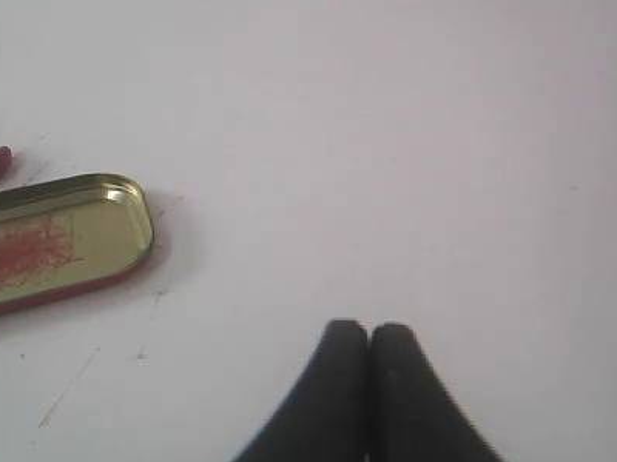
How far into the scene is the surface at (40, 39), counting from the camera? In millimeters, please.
602 mm
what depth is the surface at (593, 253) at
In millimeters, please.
385 mm
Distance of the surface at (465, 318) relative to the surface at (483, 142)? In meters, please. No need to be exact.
0.15 m
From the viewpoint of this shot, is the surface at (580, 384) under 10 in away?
No
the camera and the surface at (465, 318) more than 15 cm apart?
Yes
